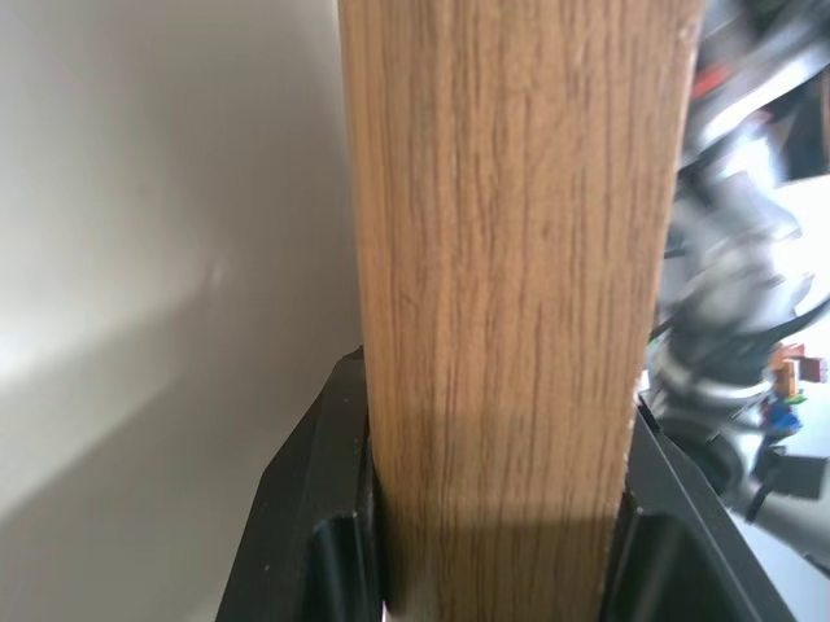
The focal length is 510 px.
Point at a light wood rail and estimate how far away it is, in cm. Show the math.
Pixel: (514, 259)
Edges: (361, 311), (652, 311)
Size in pixels = 652 − 361 = 291 px
True size ≈ 3.0 cm
Distance from the camera = focal length × true size ÷ size in pixels = 510 × 3.0 ÷ 291 = 5.3 cm
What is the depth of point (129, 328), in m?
0.082
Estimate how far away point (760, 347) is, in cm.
27.2
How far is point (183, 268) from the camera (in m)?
0.090
